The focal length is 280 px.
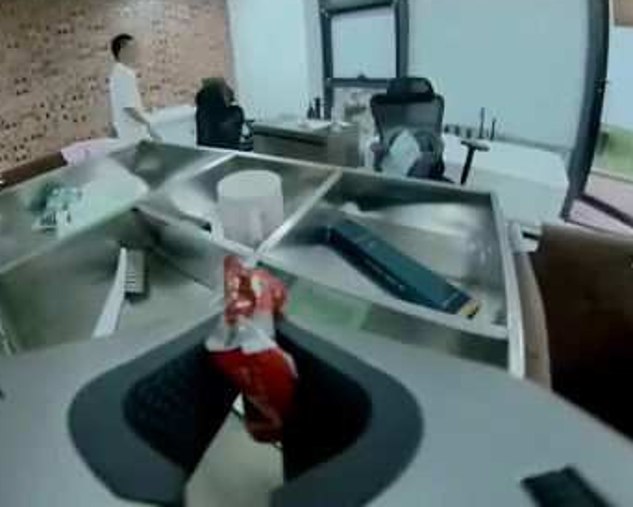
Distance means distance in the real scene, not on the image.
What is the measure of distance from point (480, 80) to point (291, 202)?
2444 millimetres

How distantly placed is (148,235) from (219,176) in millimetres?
166

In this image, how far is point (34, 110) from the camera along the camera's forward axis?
1712 millimetres

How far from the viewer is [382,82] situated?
2334 mm

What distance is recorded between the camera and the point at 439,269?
35.2cm

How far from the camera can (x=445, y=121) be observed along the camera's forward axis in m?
2.331

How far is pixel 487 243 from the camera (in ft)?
1.064

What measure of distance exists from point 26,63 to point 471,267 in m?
3.641

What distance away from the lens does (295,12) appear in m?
2.118

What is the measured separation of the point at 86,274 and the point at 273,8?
3.249 m

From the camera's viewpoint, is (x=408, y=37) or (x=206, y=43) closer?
(x=408, y=37)

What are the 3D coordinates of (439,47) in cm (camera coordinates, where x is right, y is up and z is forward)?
(116.5, 165.8, 195.8)

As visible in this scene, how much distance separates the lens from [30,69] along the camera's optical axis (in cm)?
145.0

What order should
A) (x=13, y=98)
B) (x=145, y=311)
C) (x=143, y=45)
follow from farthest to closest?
1. (x=143, y=45)
2. (x=13, y=98)
3. (x=145, y=311)

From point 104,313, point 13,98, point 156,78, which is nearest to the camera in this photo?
point 104,313

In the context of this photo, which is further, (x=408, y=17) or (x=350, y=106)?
(x=350, y=106)

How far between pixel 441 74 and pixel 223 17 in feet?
9.202

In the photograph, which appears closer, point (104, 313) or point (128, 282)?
point (104, 313)

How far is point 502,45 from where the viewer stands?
169.6cm

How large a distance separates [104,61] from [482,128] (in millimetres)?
3850

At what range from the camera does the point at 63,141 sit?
2.131 meters

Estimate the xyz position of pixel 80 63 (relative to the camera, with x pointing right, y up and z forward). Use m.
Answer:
(-2.461, 1.867, 1.800)

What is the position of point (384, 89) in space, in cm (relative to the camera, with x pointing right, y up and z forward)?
(71.0, 149.6, 238.0)
